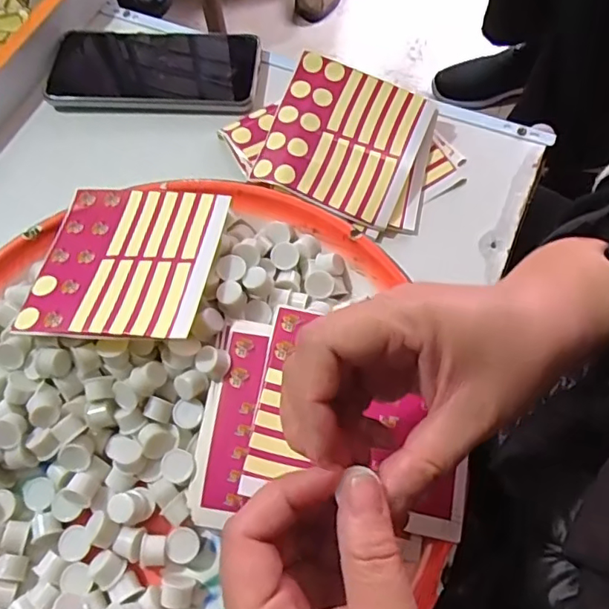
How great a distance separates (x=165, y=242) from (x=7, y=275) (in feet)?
0.354

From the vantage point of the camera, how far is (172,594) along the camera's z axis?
27.4 cm

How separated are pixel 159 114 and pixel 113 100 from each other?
36mm

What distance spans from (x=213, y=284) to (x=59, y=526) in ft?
0.505

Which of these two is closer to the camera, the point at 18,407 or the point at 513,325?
the point at 513,325

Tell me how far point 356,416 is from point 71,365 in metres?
0.168

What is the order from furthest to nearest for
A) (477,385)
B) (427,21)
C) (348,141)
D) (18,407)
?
1. (427,21)
2. (348,141)
3. (18,407)
4. (477,385)

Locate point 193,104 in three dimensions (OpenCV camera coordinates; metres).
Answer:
(-0.087, -0.156, 0.425)

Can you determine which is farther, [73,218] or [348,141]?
[348,141]

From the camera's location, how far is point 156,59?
0.438m

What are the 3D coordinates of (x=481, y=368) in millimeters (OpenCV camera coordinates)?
(64, 23, 196)

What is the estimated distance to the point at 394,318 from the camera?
0.195m

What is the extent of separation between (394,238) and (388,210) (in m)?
0.019

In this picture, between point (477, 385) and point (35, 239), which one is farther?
point (35, 239)

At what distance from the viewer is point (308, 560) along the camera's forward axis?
21.5cm

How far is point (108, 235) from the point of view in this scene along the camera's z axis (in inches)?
13.06

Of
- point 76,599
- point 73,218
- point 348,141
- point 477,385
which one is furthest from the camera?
point 348,141

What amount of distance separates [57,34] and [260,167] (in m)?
0.234

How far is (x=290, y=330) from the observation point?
1.007ft

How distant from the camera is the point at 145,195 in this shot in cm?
34.4

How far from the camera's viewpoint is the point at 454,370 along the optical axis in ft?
0.651

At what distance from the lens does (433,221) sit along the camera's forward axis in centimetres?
37.9

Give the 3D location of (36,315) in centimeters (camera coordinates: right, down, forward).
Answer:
(-14.8, 0.6, 30.0)
